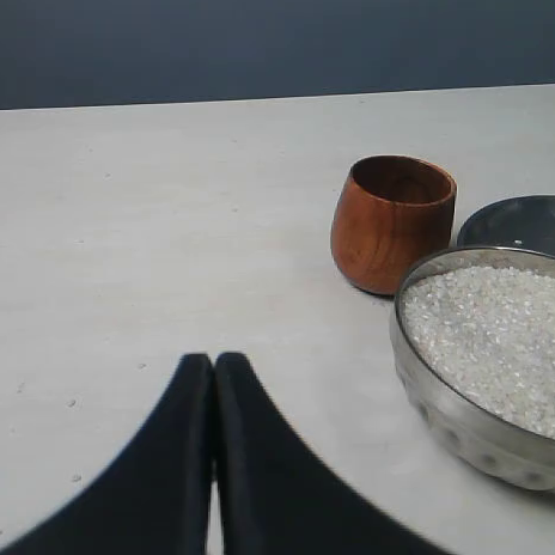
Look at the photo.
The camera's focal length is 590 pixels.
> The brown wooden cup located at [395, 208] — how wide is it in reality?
7.1 cm
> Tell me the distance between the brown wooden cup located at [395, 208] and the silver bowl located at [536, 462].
15.7 cm
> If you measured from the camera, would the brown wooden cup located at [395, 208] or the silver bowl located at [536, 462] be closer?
the silver bowl
